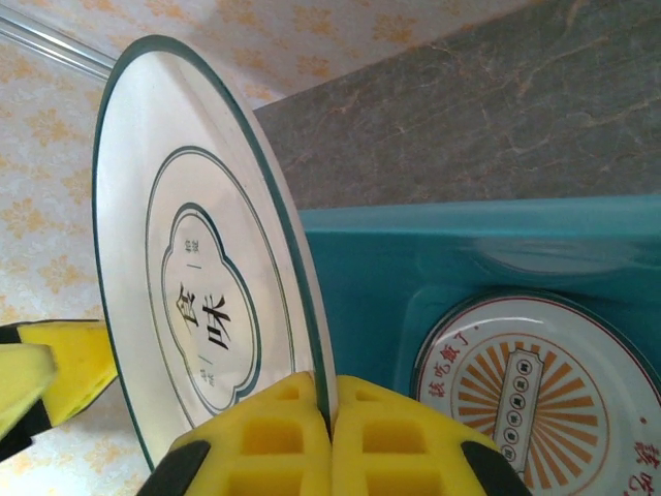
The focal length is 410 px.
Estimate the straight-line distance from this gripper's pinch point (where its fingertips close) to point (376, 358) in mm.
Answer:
297

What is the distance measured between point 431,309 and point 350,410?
32.6 centimetres

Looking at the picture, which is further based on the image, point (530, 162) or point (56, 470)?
point (56, 470)

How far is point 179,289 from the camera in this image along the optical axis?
160mm

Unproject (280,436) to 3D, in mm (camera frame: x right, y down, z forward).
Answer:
(-10, 34, 71)

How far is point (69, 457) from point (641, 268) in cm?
79.2

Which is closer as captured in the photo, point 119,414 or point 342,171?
point 342,171

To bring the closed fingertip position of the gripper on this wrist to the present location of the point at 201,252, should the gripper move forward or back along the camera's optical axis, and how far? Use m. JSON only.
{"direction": "forward", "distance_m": 0.048}

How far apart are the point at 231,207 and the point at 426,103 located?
0.381 meters

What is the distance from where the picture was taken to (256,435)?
7.0 cm

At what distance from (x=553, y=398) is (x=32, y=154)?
712mm

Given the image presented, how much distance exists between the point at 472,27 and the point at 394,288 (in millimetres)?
289

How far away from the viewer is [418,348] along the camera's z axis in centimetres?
38.4

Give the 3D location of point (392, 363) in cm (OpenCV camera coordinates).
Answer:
(5.7, 11.6, 39.5)

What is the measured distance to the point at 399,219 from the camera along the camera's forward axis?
8.06 inches

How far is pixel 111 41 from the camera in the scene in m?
0.591

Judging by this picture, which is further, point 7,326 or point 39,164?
point 39,164

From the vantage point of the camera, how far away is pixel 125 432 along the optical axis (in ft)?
2.267

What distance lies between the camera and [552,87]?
1.143ft

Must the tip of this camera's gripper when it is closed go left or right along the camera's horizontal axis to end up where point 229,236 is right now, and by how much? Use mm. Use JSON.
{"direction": "left", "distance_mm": 32}

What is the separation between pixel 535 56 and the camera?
1.196 ft

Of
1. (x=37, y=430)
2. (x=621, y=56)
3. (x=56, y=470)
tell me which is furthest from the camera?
(x=56, y=470)

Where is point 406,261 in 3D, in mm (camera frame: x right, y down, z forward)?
(53, 13, 301)

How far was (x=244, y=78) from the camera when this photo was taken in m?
0.628

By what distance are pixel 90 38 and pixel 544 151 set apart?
0.636 m

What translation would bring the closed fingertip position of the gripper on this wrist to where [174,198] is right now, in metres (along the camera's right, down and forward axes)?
(-0.059, -0.052, 0.054)

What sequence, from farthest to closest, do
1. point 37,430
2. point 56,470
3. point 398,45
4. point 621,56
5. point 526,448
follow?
1. point 56,470
2. point 398,45
3. point 621,56
4. point 526,448
5. point 37,430
